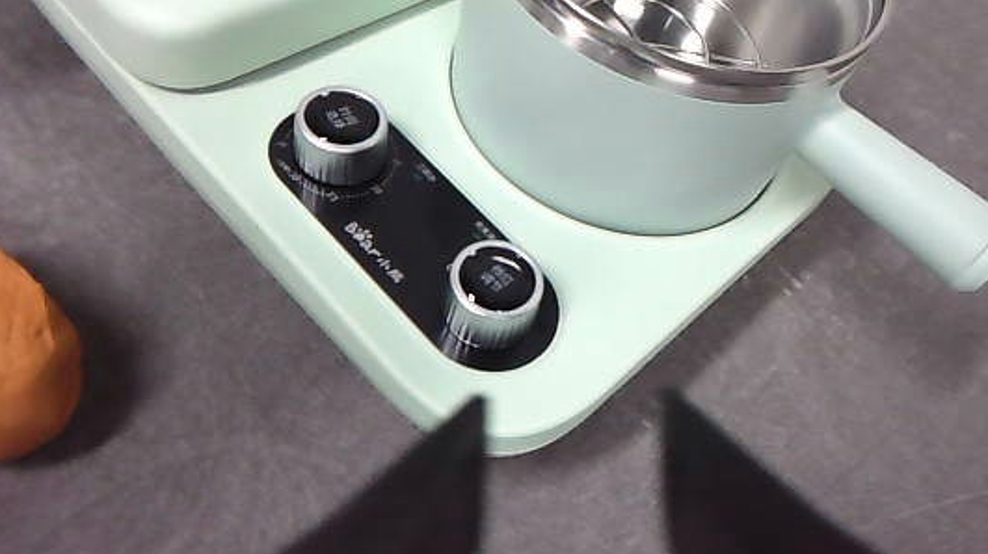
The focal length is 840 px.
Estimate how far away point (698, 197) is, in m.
0.323
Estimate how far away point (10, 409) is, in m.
0.258
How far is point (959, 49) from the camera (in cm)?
57.0
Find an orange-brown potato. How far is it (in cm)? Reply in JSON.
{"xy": [21, 387], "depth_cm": 25.9}
